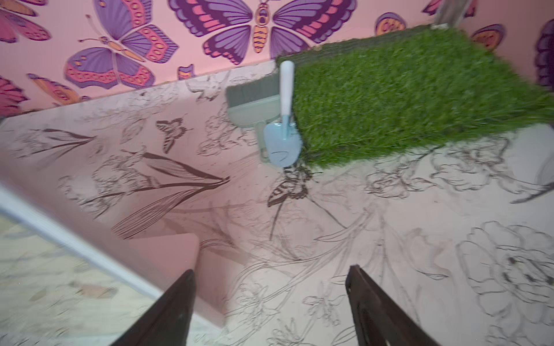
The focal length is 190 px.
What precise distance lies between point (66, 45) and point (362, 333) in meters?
0.682

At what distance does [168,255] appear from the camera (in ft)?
0.872

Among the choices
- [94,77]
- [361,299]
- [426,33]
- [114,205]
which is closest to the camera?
[361,299]

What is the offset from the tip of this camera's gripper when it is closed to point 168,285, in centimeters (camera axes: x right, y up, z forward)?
(-8.1, -3.2, 5.5)

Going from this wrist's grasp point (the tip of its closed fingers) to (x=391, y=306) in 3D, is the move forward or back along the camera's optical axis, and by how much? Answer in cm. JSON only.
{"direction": "back", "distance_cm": 2.5}

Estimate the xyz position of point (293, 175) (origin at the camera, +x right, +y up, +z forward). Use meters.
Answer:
(0.032, -0.008, 0.296)

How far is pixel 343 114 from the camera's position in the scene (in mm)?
305

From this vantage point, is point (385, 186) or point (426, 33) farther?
point (426, 33)

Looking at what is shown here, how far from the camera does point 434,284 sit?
0.205 m

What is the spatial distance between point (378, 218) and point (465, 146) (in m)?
0.165

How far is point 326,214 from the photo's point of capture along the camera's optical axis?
0.260 meters

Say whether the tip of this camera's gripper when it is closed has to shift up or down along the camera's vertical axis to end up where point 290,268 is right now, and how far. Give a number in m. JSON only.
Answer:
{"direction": "down", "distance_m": 0.060}

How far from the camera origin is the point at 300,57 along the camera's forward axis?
413mm

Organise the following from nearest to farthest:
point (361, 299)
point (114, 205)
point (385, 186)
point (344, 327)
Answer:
point (361, 299) → point (344, 327) → point (385, 186) → point (114, 205)

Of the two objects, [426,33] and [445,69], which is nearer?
[445,69]

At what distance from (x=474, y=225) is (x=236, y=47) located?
51.3 cm

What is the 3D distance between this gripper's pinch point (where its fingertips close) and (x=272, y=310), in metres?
0.156

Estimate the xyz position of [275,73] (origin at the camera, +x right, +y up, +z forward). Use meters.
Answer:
(0.006, 0.192, 0.416)

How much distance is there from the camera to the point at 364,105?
0.307m

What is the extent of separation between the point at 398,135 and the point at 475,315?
0.627ft

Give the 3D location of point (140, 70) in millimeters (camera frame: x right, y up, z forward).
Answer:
(-326, 230, 483)

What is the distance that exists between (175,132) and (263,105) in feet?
0.593

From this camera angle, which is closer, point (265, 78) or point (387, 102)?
point (387, 102)

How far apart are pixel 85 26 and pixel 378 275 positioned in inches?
26.27

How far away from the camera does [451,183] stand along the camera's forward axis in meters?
0.253

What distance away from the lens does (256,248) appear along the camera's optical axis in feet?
0.833

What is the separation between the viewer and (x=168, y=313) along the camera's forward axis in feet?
0.230
